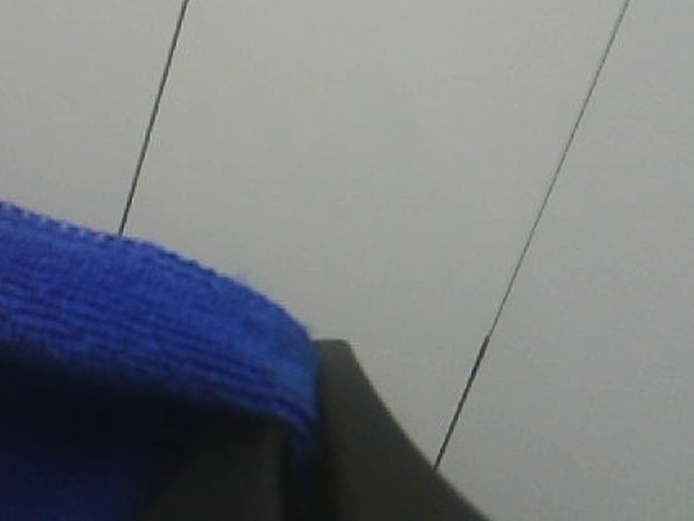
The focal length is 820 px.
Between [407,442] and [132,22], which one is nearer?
[407,442]

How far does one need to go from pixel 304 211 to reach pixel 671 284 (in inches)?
13.33

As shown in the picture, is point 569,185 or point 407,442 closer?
point 407,442

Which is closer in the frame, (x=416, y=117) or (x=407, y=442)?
(x=407, y=442)

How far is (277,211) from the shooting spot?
32.06 inches

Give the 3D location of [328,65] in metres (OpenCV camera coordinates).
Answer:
(-0.017, -0.184, 0.766)

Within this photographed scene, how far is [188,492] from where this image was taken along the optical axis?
0.080m

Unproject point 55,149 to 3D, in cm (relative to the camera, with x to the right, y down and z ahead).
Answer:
(-30.8, -11.7, 85.0)

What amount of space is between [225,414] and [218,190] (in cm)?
74.1

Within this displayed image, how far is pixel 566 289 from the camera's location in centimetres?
78.0

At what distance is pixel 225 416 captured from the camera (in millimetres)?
94

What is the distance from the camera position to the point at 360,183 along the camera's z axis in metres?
0.791

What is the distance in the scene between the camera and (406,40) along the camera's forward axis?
2.450 feet

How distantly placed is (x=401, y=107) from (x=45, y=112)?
0.376 metres

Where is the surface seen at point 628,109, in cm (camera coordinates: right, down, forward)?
(24.4, -13.2, 72.7)

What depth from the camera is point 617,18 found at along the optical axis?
712mm

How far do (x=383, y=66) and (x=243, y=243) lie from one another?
0.226 metres

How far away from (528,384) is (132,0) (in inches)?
21.08

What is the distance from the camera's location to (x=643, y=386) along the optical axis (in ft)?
2.598

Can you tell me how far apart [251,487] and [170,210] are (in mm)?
781

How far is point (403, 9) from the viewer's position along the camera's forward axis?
0.740 meters
